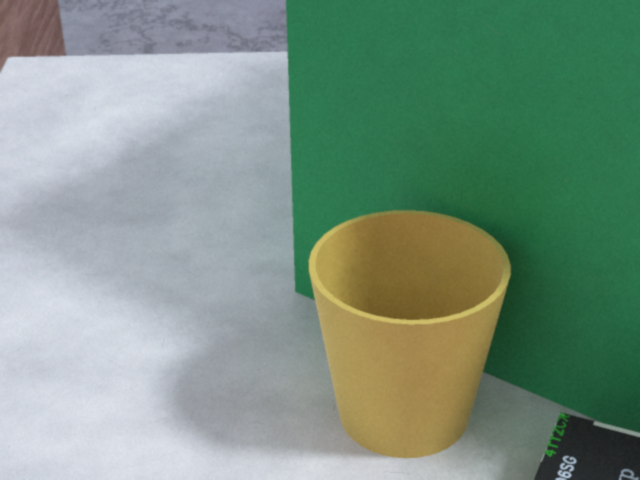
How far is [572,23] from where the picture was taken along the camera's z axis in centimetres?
47.3

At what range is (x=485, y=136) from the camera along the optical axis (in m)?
0.526

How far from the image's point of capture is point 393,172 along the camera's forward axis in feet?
1.870

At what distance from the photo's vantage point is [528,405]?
0.574m

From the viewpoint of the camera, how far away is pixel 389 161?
568 mm

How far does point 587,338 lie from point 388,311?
9.8 centimetres

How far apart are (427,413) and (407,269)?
0.079 m

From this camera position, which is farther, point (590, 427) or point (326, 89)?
point (326, 89)

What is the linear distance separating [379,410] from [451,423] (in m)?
0.037

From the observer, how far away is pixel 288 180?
0.763 metres

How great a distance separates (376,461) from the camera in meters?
0.542

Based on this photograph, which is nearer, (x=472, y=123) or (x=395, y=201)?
(x=472, y=123)

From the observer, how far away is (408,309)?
0.578 m

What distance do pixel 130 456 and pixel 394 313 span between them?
14.7 centimetres

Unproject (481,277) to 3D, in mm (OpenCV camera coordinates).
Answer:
(76, 18, 545)

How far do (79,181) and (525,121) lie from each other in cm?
35.8

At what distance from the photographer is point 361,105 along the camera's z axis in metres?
0.563

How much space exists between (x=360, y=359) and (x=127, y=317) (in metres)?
0.181

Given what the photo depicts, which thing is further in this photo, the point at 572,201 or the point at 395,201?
the point at 395,201

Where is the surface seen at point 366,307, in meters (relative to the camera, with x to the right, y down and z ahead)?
(0.023, 0.033, 0.572)

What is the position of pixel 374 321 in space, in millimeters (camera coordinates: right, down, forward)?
(23, 34, 487)
